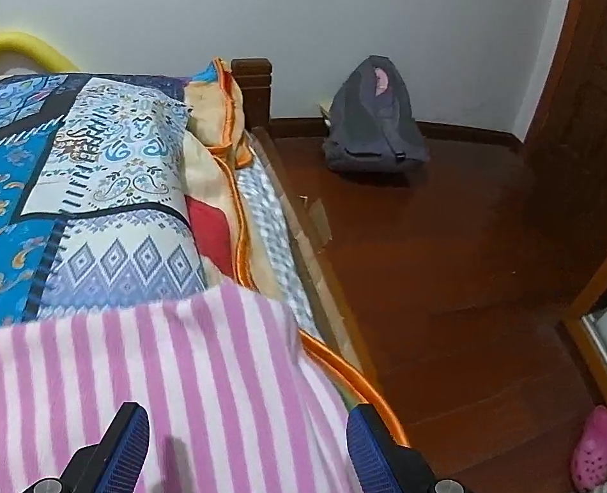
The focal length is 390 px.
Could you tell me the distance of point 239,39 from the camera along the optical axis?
3.807 ft

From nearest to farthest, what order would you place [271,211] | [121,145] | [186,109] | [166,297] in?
[166,297] → [121,145] → [186,109] → [271,211]

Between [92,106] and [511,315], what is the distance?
1014 mm

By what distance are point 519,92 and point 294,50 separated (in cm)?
113.3

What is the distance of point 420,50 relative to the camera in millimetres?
1357

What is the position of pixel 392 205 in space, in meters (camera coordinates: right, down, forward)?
(0.274, -0.131, 1.192)

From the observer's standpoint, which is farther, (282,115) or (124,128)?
(282,115)

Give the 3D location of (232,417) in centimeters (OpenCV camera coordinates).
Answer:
(-2.6, 6.4, 13.6)

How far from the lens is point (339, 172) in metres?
1.27

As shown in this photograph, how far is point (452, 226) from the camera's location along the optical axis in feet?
3.83

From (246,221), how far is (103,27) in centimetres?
105.7

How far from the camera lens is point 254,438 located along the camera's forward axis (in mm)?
133

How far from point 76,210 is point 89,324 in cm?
9.9

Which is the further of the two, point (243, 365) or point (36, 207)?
point (36, 207)

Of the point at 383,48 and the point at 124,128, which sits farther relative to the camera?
the point at 383,48

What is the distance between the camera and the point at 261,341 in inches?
6.08

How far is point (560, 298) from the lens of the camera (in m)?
1.02

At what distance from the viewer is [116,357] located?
0.459 feet

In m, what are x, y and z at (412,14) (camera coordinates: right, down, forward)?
(0.425, -0.868, 1.241)

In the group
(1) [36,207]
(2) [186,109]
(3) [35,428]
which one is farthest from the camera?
(2) [186,109]

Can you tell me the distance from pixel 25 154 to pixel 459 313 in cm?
92.3

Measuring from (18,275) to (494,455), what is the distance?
2.717 feet

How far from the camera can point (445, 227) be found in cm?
115.9
